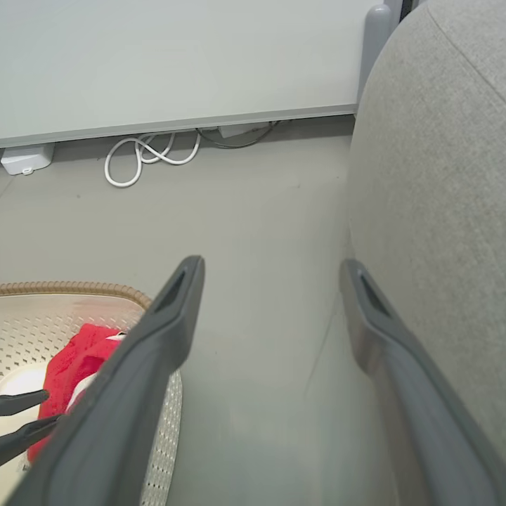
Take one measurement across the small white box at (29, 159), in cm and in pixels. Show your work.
Physical size ≈ 10.0 cm
Edge pixels: (1, 163), (52, 157)
Size in the image = √((52 - 1)² + (163 - 157)²) = 51 px
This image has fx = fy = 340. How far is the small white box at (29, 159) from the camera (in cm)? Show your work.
Depth = focal length × physical size / size in the image = 340 × 10.0 / 51 = 66.7 cm
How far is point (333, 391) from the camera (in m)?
0.402
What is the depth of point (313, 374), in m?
0.416
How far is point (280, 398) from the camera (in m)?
0.402
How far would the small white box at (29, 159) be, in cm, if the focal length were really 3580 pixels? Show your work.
Depth = focal length × physical size / size in the image = 3580 × 10.0 / 51 = 702.0 cm
